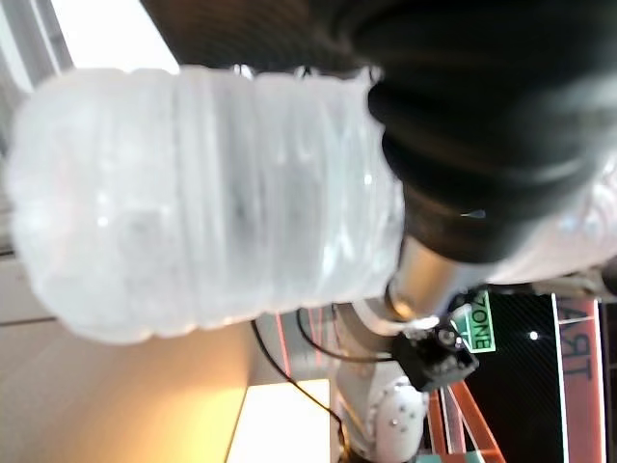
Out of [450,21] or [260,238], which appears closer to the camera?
[450,21]

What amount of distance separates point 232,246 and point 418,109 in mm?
58

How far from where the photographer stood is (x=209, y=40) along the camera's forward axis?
3.10 inches

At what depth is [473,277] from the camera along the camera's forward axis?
84 millimetres

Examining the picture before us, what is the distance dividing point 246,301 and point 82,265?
1.68 inches

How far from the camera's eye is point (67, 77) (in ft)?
0.251

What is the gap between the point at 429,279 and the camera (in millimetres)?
92

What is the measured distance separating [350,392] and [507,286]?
0.129m

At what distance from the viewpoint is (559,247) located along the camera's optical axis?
0.453ft

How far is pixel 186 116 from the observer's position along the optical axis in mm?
81

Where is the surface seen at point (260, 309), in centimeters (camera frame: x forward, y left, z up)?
(9.4, 1.7, -1.9)

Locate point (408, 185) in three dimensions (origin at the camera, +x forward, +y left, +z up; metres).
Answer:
(0.077, -0.024, 0.016)

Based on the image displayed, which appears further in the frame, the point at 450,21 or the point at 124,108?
the point at 124,108

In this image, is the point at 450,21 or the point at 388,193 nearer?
the point at 450,21

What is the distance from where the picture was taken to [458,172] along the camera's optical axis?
6.2 centimetres

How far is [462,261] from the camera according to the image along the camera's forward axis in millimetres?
78

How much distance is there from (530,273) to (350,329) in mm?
108

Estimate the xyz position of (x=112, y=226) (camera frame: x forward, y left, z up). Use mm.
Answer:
(83, 56, 6)

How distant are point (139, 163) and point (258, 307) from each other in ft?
0.168

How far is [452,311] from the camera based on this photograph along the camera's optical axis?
128 millimetres

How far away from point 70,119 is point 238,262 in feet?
0.179
